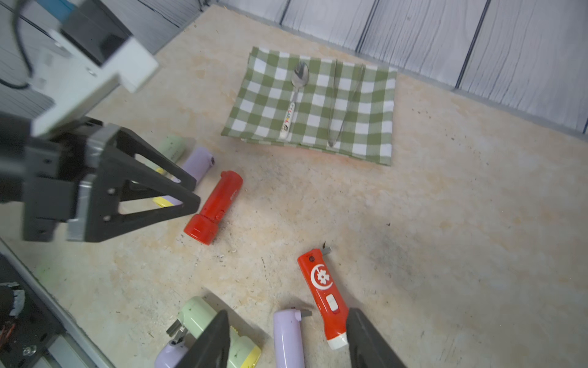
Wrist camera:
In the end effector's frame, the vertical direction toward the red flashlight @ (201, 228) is down.
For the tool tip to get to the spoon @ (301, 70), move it 2 centimeters to the right, 11 centimeters up and 43 centimeters forward.
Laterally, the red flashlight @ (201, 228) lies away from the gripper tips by 14 centimeters to the left.
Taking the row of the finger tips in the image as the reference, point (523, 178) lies above it.
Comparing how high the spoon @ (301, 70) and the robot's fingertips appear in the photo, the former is higher.
